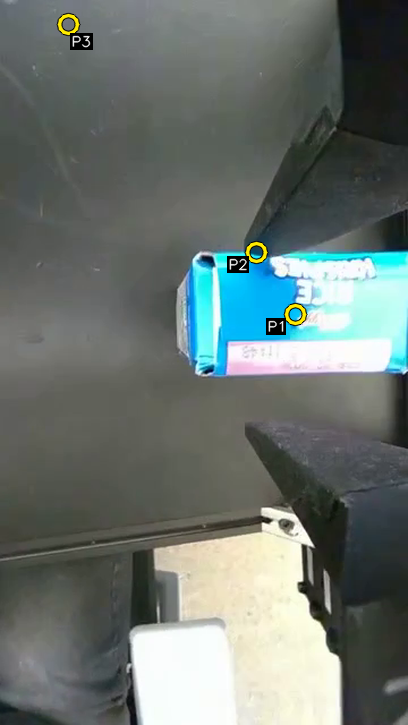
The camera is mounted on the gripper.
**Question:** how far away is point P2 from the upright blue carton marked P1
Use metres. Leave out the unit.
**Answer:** 0.024

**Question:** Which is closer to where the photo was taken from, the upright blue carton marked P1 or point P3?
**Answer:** upright blue carton marked P1

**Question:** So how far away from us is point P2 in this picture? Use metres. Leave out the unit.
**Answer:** 0.102

